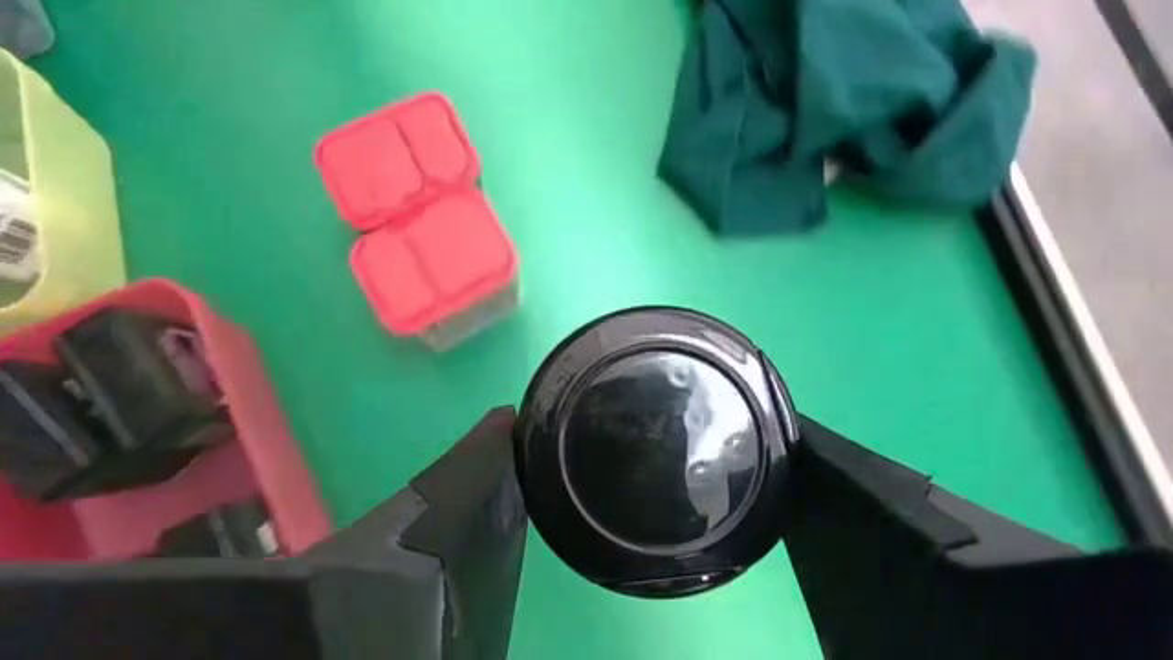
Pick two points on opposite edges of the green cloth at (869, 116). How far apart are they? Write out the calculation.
True size ≈ 21.7 cm
Opposite edges: (671, 116), (1025, 116)
Apparent size = 1025 - 671 = 354 px
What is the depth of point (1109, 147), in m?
1.415
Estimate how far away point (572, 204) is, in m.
0.359
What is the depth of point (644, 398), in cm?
9.0
